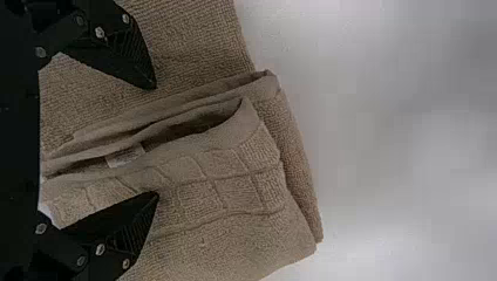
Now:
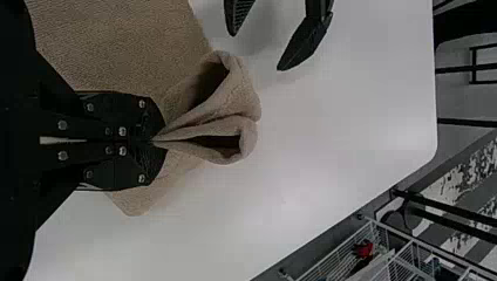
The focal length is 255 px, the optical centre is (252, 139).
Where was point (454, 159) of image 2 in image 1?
out of view
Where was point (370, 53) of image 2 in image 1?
out of view
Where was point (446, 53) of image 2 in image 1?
out of view
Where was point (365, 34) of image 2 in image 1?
out of view
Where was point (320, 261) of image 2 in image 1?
out of view
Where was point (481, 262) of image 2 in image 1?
out of view
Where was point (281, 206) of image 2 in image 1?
out of view
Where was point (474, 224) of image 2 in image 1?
out of view
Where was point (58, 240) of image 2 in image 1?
out of view
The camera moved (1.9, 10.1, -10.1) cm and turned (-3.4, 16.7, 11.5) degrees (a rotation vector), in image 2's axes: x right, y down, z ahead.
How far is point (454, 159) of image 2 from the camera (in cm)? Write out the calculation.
Same point in image 1: out of view, so can't triangulate
Depth by eye ≈ 238.4 cm
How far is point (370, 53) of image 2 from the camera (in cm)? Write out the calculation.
Same point in image 1: out of view, so can't triangulate
Depth by eye ≈ 47.0 cm
